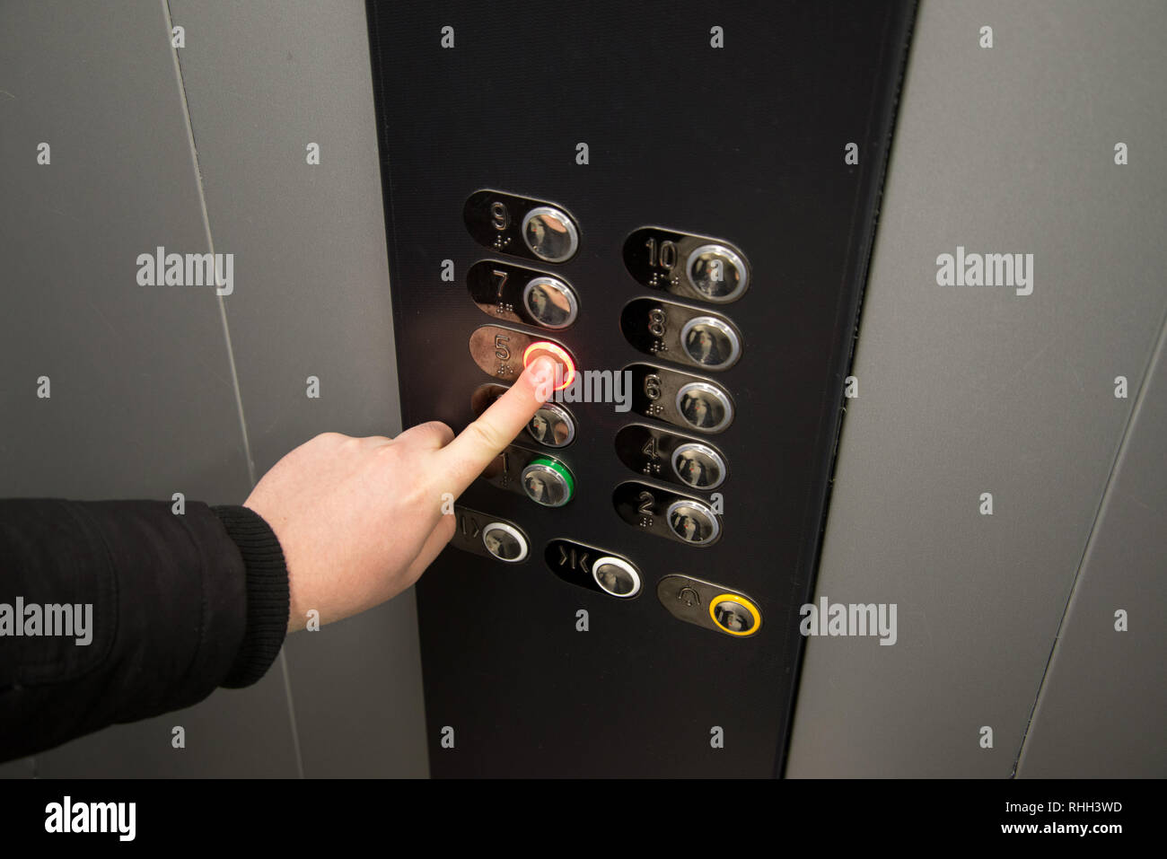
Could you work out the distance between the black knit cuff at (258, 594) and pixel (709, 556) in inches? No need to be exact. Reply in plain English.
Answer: ~9 in
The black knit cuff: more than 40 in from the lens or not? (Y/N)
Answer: N.
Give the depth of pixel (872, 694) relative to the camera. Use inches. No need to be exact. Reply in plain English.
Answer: Somewhere near 29 in.
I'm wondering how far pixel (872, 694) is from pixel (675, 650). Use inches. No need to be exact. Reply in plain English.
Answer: It comes to 4 in.
